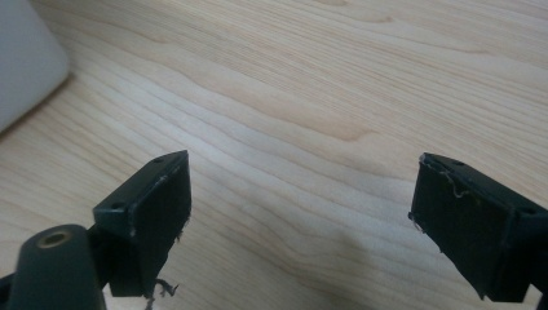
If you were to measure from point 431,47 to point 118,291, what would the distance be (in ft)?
0.70

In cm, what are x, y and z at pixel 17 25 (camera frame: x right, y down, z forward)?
(-11.1, -5.6, 12.1)

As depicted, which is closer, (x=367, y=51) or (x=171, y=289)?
(x=171, y=289)

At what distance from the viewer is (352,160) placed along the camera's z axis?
0.467 feet

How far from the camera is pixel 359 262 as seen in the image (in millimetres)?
119

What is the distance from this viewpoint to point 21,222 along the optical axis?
0.12m

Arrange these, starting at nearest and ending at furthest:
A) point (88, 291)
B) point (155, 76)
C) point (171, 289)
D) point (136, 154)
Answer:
1. point (88, 291)
2. point (171, 289)
3. point (136, 154)
4. point (155, 76)

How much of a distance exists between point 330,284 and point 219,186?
0.06m

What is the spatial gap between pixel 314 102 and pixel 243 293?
0.338 ft

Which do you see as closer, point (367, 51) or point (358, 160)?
point (358, 160)

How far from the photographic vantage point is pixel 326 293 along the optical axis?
4.45 inches

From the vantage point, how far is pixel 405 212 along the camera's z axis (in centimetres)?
13.1

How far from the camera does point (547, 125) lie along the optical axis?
16.1cm

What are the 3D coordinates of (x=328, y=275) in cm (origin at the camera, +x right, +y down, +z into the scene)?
(2.3, 5.0, 11.6)

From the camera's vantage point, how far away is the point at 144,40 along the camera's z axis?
174mm

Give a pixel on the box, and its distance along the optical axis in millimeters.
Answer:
(26, 63), 131 millimeters

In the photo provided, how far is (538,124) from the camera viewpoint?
0.16 meters

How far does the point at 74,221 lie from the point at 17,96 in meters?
0.07
